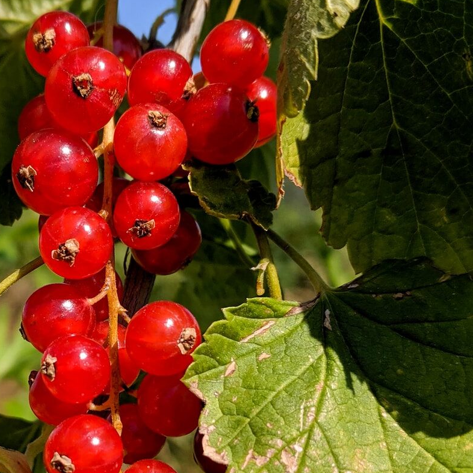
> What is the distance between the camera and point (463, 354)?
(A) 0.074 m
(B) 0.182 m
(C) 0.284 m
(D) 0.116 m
(D) 0.116 m
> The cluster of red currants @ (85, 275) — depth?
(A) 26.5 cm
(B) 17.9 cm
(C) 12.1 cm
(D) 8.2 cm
(C) 12.1 cm
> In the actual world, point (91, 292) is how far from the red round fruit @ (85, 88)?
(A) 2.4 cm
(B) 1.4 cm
(A) 2.4 cm
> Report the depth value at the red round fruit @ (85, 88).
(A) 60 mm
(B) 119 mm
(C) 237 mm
(B) 119 mm
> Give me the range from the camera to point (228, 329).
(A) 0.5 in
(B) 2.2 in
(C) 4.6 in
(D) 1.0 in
(C) 4.6 in
